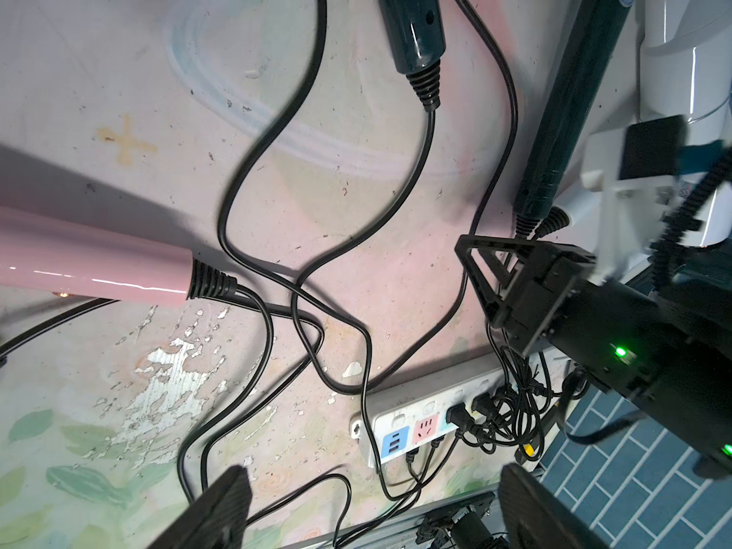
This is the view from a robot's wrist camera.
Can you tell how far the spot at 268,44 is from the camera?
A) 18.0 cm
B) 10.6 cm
A
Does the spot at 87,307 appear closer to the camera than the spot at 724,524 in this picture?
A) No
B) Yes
B
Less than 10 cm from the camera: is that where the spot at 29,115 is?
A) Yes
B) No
B
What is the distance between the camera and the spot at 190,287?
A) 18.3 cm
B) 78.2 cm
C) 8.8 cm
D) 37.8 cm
A
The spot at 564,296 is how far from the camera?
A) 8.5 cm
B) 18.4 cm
B
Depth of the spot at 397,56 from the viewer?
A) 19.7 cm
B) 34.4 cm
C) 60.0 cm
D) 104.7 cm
A
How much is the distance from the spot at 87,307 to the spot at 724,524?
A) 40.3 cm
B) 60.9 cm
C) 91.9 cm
C
